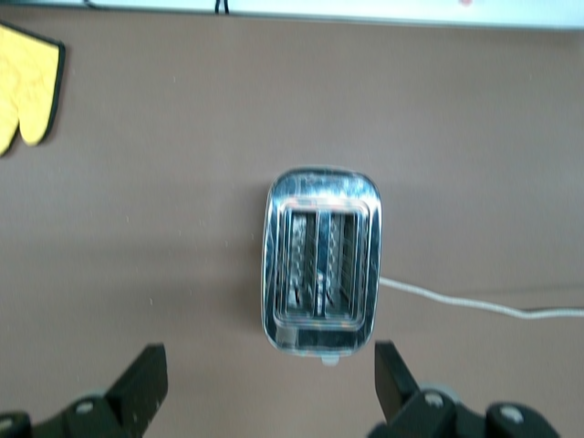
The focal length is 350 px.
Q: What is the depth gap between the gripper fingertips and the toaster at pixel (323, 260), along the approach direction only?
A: 30.2 centimeters
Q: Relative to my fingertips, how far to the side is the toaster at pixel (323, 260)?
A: Right 5.2 centimeters
